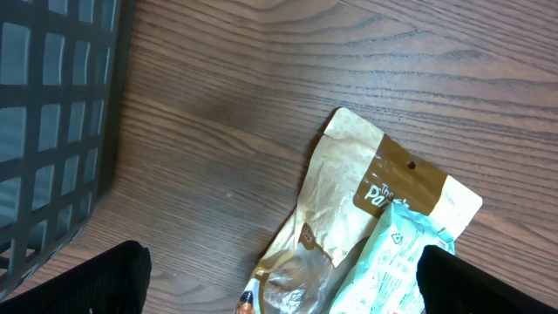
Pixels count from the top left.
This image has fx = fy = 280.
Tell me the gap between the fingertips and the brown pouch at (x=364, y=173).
about 145 mm

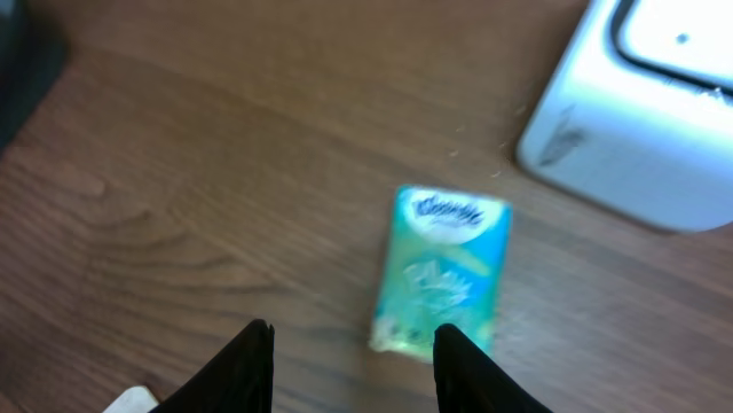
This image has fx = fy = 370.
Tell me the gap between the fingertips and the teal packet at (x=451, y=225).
about 92 mm

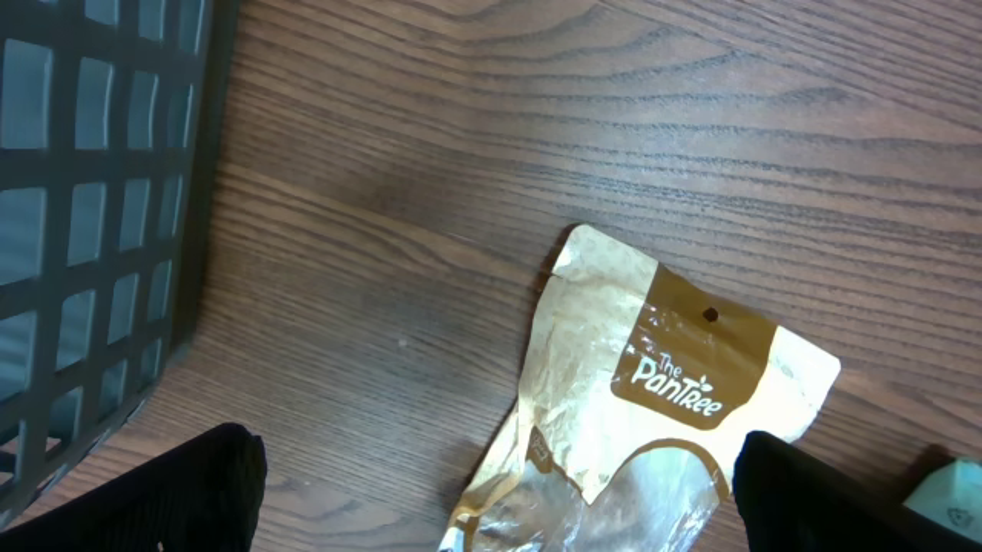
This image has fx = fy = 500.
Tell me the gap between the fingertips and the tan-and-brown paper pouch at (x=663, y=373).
about 153 mm

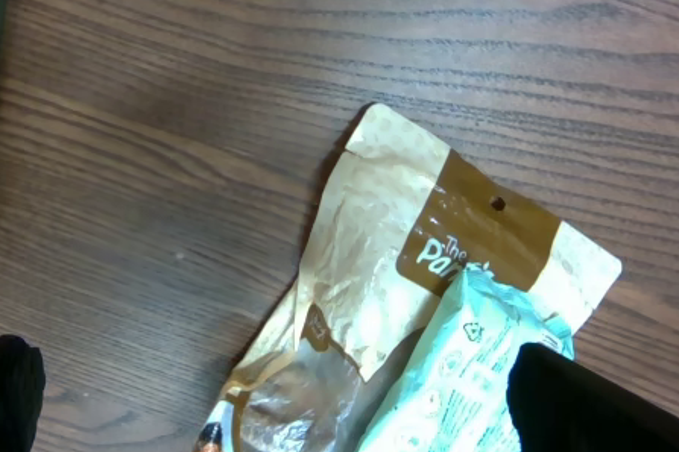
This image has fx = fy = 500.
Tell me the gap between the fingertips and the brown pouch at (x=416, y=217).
about 145 mm

